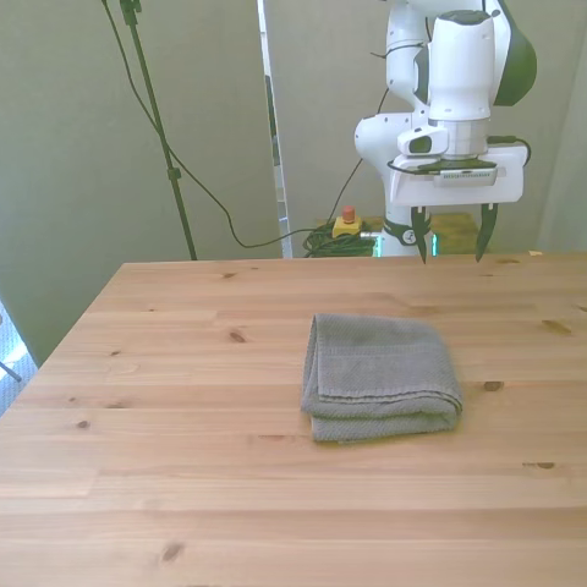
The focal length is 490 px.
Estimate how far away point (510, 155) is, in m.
0.693
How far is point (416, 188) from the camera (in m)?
0.718
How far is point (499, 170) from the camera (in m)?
0.705
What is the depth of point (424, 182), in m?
0.714
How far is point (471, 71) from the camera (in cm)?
62.1
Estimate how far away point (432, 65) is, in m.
0.647
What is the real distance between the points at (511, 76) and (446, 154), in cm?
15.8
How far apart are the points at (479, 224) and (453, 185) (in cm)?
8.3
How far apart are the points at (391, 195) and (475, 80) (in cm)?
18.7
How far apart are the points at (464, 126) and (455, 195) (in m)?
0.104
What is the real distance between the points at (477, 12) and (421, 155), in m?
0.188
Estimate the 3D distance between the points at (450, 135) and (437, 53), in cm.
10.4
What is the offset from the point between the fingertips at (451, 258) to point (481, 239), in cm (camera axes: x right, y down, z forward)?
3.9, -2.9, -2.8
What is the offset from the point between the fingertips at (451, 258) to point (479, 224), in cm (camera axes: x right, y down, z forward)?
3.6, -5.1, -3.2
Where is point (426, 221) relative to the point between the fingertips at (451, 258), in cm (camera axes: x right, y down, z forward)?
-4.9, -5.4, -3.8
